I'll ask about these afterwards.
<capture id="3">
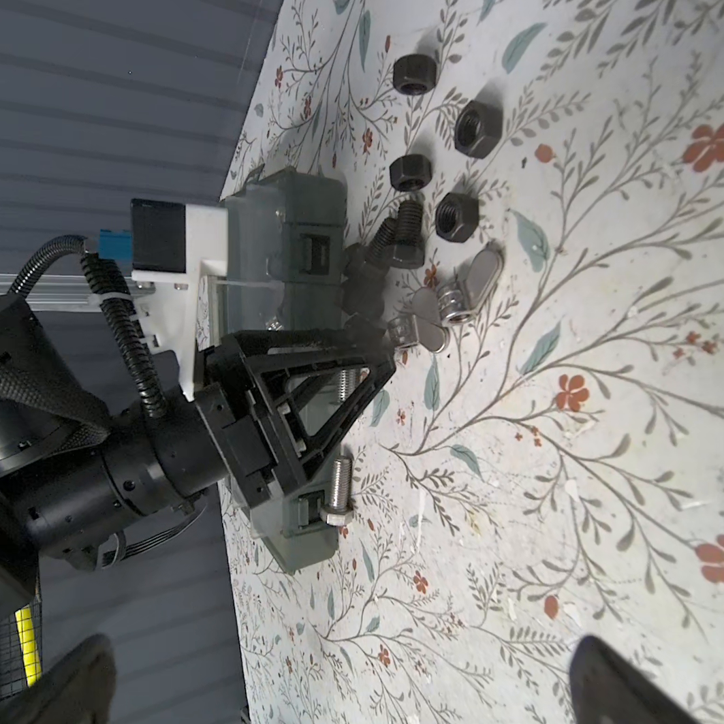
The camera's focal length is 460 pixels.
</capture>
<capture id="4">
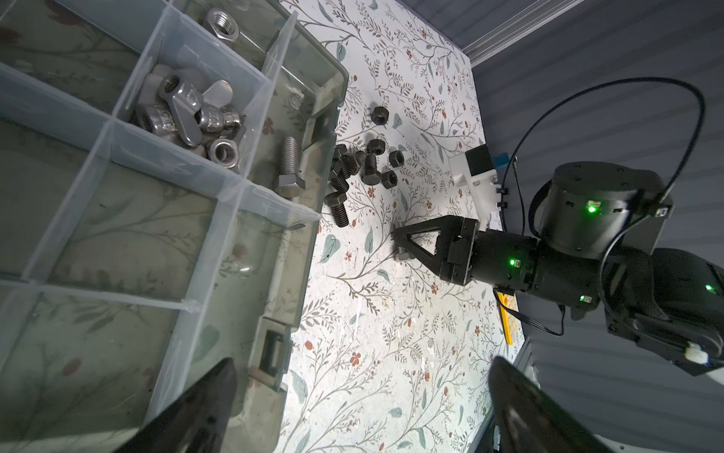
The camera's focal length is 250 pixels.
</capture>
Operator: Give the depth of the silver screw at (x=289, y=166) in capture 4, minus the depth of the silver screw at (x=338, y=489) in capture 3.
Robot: -13.9 cm
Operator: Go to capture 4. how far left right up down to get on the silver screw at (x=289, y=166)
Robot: 6.2 cm left; 3.1 cm up
